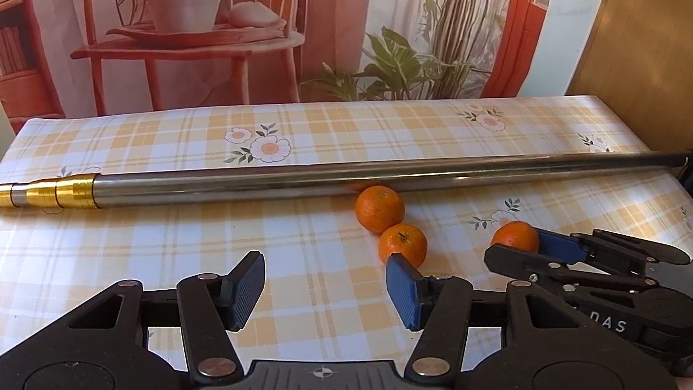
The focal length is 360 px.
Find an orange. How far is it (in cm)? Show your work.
Location: (380, 208)
Endpoints: (357, 219), (399, 196)
Span in pixels = sqrt((399 - 357)**2 + (219 - 196)**2) = 48 px
True span ~ 3.6 cm
Distance from the camera = focal length * true span / span in pixels = 360 * 3.6 / 48 = 27.0 cm
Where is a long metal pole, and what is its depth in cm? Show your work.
Location: (331, 179)
Endpoints: (317, 165), (319, 196)
Span in pixels = sqrt((319 - 317)**2 + (196 - 165)**2) = 31 px
True span ~ 2.5 cm
Distance from the camera = focal length * true span / span in pixels = 360 * 2.5 / 31 = 29.0 cm
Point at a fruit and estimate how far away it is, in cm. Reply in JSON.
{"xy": [518, 234], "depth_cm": 20.6}
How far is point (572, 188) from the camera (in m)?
0.33
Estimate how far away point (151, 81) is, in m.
0.66
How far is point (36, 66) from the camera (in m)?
0.57
